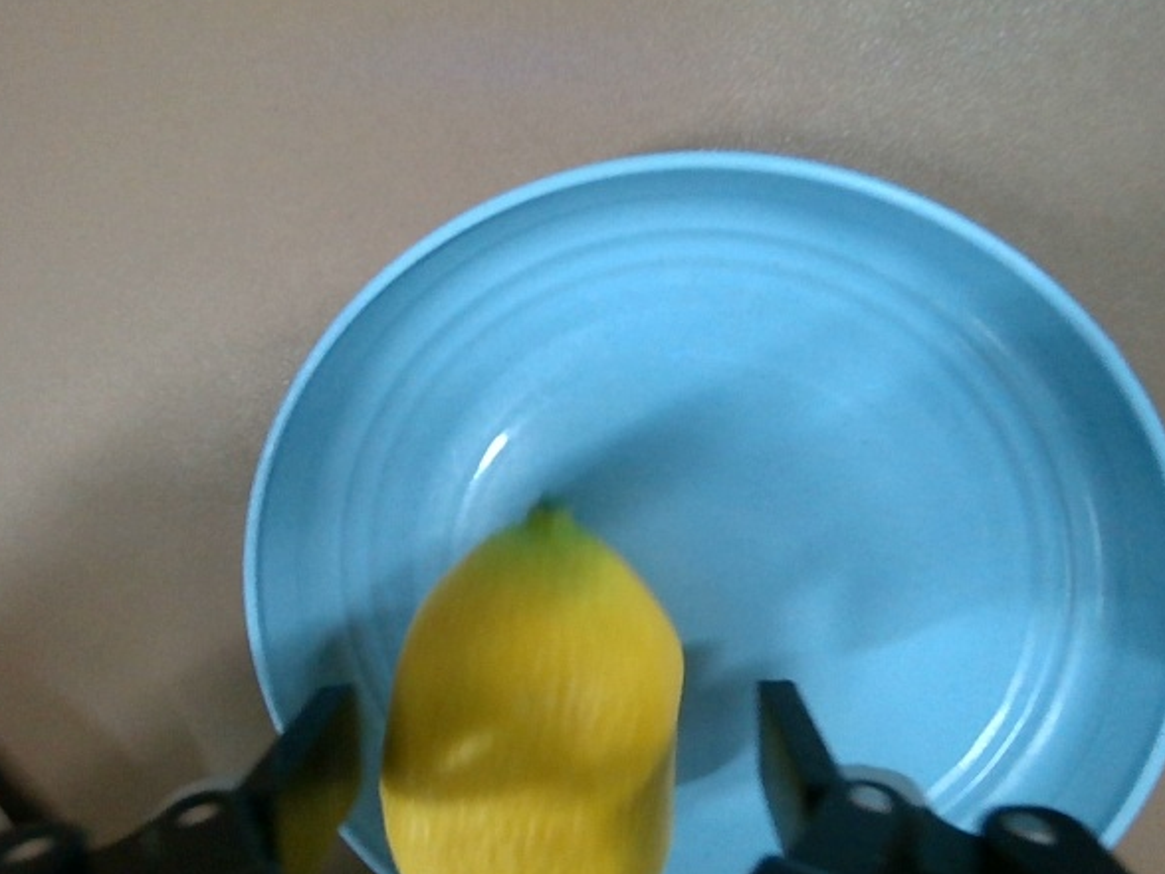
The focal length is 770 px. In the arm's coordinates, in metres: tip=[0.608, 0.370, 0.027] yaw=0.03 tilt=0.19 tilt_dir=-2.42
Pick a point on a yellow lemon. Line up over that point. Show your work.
Yellow lemon: pixel (535, 706)
Going straight down, the gripper lands at: (560, 700)
Error right in the picture ~ 0.002 m
Error up in the picture ~ 0.017 m
Picture right, in the arm's axes = (cos(yaw), sin(yaw)) = (cos(0.03), sin(0.03)) = (1.000, 0.030)
Picture up, in the arm's axes = (-sin(yaw), cos(yaw)) = (-0.030, 1.000)
Move = error right * picture right + error up * picture up = 0.002 * (1.000, 0.030) + 0.017 * (-0.030, 1.000) = (0.001, 0.017) m
Target = tip + move = (0.608, 0.370) + (0.001, 0.017) = (0.609, 0.387) m
Length of the move = sqrt(0.001**2 + 0.017**2) = 0.017 m
Lined up before moving (within 0.02 m)? 0.017 < 0.02, so yes
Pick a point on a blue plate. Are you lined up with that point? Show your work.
Blue plate: pixel (864, 480)
Going straight down, the gripper lands at: (560, 700)
Error right in the picture ~ 0.064 m
Error up in the picture ~ 0.044 m
Picture right, in the arm's axes = (cos(yaw), sin(yaw)) = (cos(0.03), sin(0.03)) = (1.000, 0.030)
Picture up, in the arm's axes = (-sin(yaw), cos(yaw)) = (-0.030, 1.000)
Move = error right * picture right + error up * picture up = 0.064 * (1.000, 0.030) + 0.044 * (-0.030, 1.000) = (0.063, 0.046) m
Target = tip + move = (0.608, 0.370) + (0.063, 0.046) = (0.671, 0.416) m
Length of the move = sqrt(0.063**2 + 0.046**2) = 0.078 m
Lined up (within 0.02 m)? 0.078 >= 0.02, so no
